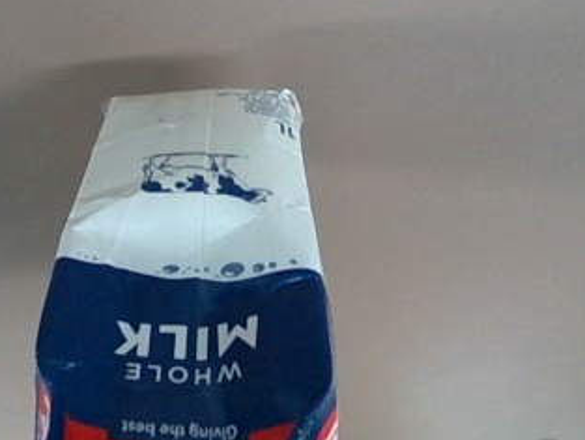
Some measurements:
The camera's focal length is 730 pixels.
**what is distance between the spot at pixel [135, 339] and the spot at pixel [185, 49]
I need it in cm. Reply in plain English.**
Between the spot at pixel [135, 339] and the spot at pixel [185, 49], the distance is 23.9cm.

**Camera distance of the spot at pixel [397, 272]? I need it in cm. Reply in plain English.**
The range from the camera to the spot at pixel [397, 272] is 44.3cm.

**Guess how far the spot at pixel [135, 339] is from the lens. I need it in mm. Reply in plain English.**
The estimated depth of the spot at pixel [135, 339] from the camera is 141mm.

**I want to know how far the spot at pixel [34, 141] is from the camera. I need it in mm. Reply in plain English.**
The camera is separated from the spot at pixel [34, 141] by 370mm.

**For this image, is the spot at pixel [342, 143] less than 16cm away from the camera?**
no

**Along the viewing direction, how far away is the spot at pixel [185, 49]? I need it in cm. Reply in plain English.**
The spot at pixel [185, 49] sits 35.3cm from the camera.

